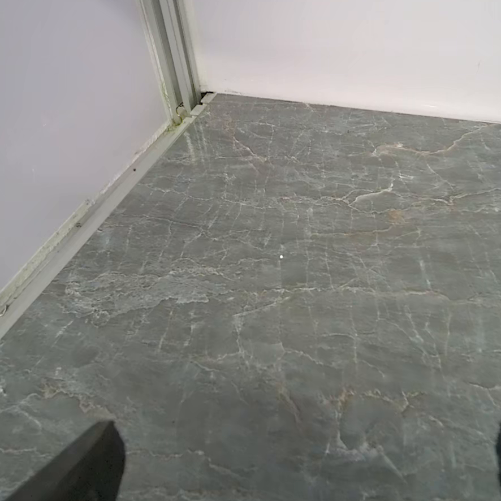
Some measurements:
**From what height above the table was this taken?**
19.8cm

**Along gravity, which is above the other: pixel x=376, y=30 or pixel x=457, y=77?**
Pixel x=376, y=30

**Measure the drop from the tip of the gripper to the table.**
9.7cm

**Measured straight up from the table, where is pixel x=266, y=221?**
0.0cm

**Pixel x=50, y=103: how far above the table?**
6.3cm

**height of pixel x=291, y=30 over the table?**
6.2cm

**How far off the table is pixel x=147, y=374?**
0.0cm

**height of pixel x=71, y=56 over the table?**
8.3cm

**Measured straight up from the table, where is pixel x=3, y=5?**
12.9cm

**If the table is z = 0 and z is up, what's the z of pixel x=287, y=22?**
7.0cm

